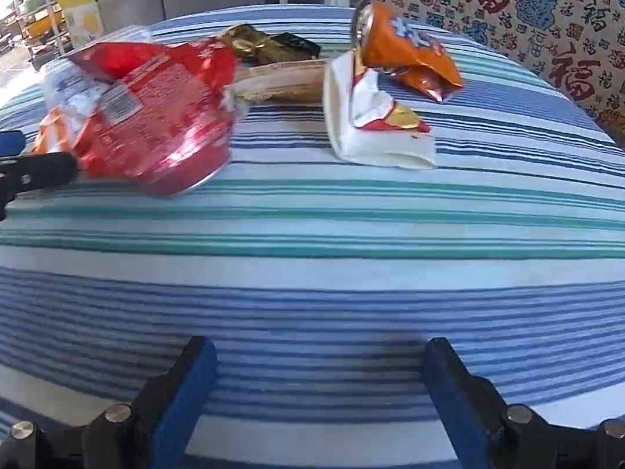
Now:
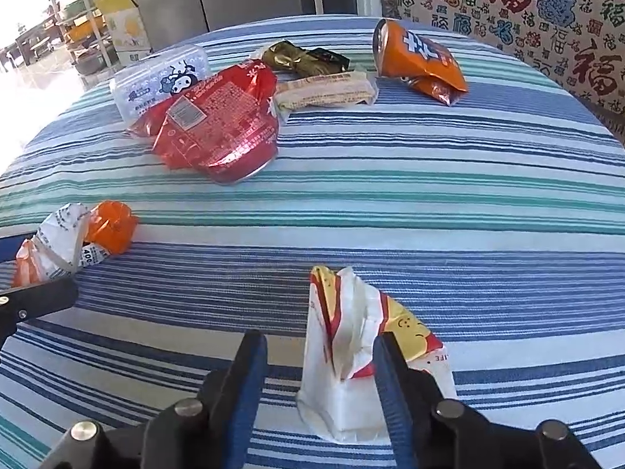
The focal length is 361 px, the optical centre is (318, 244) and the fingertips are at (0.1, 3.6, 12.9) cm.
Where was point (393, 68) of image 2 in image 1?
[376, 55]
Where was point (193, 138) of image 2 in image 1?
[122, 136]
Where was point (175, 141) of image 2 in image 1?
[100, 138]
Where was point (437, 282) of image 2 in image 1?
[447, 329]
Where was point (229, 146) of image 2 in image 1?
[165, 149]
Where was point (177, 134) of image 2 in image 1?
[104, 129]
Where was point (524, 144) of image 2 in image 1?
[529, 151]
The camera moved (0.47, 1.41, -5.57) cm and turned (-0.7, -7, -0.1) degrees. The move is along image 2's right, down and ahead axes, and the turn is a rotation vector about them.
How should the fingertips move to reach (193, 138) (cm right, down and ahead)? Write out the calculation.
In image 1: (122, 136)
Lens distortion: too large to triangulate
Depth by eye ≈ 22.4 cm
Right of the camera ≈ -8.4 cm
Down from the camera ≈ -7.1 cm
Offset = (right, down, depth) - fingertips = (-8.4, -7.1, 22.4) - (0.1, 3.6, 12.9) = (-8.5, -10.7, 9.5) cm
Would closing now pinch that exact spot? no
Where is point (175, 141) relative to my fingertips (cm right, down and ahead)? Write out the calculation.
In image 1: (100, 138)
Lens distortion: too large to triangulate
Depth by eye ≈ 22.5 cm
Right of the camera ≈ -9.7 cm
Down from the camera ≈ -7.0 cm
Offset = (right, down, depth) - fingertips = (-9.7, -7.0, 22.5) - (0.1, 3.6, 12.9) = (-9.8, -10.6, 9.6) cm
Would closing now pinch that exact spot? no
